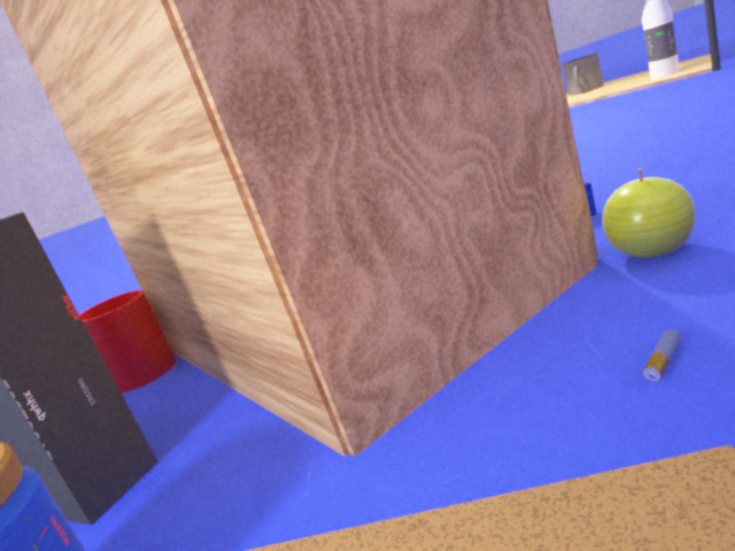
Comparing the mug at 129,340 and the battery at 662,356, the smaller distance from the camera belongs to the battery.
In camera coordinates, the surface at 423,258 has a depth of 15 inches.
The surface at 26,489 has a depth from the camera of 10 inches.
